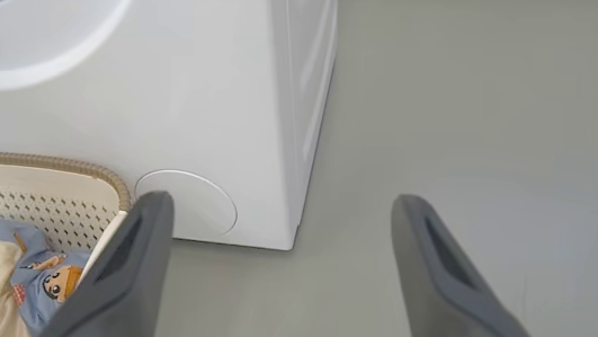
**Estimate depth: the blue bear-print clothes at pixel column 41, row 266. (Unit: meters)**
Relative to the camera, the blue bear-print clothes at pixel column 41, row 266 sits at a depth of 0.503 m.

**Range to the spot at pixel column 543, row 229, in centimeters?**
From the lens, the spot at pixel column 543, row 229 is about 60.9 cm away.

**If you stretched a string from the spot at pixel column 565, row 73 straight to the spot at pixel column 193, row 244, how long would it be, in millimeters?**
The spot at pixel column 193, row 244 lies at a distance from the spot at pixel column 565, row 73 of about 579 mm.

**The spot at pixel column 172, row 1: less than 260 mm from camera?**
no

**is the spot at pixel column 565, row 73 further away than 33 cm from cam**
yes

